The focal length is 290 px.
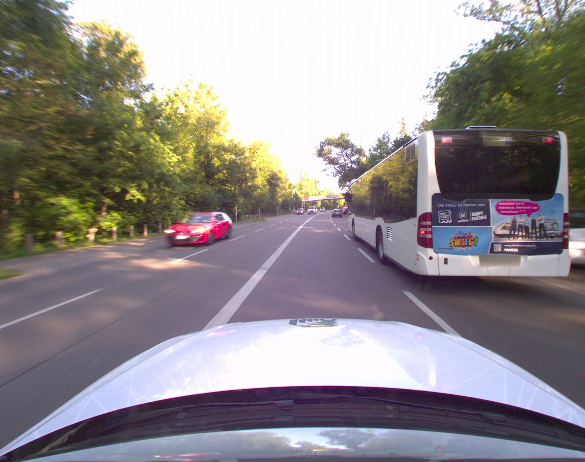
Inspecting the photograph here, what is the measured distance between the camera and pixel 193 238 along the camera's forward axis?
539 inches

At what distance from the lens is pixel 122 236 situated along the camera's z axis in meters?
20.1

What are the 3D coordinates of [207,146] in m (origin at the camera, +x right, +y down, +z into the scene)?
(-9.45, -9.51, 33.13)

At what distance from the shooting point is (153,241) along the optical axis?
16971mm

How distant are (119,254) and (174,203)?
1356 cm

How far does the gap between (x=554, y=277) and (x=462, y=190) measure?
72.0 inches

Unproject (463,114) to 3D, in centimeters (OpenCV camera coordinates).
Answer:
(208, -140, 336)

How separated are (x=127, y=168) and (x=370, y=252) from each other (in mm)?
15674

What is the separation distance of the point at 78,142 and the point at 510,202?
1948 cm

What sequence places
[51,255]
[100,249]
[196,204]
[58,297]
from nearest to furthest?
1. [58,297]
2. [51,255]
3. [100,249]
4. [196,204]

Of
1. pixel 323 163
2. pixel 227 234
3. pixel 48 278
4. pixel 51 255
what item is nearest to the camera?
pixel 48 278

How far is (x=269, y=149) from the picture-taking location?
2500 inches

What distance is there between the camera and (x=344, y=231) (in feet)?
63.3

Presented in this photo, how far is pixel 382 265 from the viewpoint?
780 centimetres

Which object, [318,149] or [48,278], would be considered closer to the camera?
[48,278]

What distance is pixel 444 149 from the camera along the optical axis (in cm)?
409

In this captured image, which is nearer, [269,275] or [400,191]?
[400,191]

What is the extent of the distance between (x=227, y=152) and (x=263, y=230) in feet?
58.8

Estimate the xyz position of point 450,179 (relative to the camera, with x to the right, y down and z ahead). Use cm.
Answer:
(231, -75, 411)

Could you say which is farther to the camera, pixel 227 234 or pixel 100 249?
pixel 227 234

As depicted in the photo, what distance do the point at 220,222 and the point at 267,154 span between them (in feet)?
166

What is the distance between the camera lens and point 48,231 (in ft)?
48.6

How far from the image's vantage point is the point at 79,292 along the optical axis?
6.15 metres
